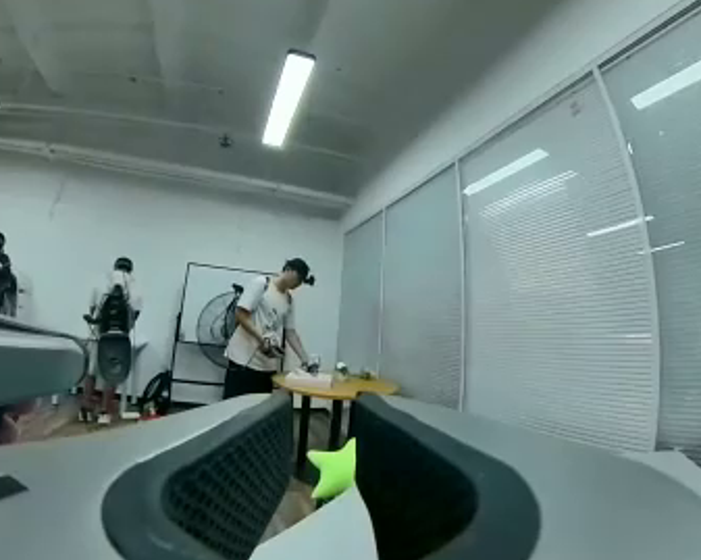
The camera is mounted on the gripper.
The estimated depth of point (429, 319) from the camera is 89.4 inches.
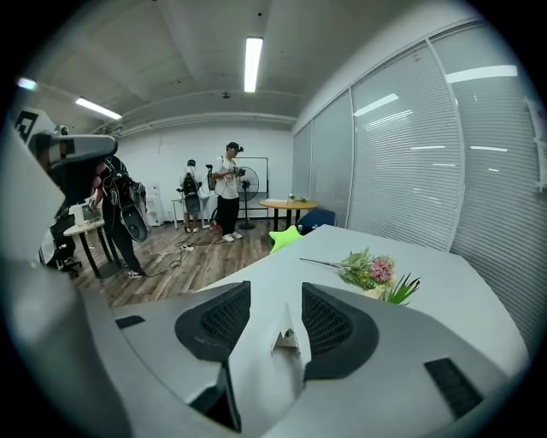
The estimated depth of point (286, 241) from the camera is 40.7 inches.
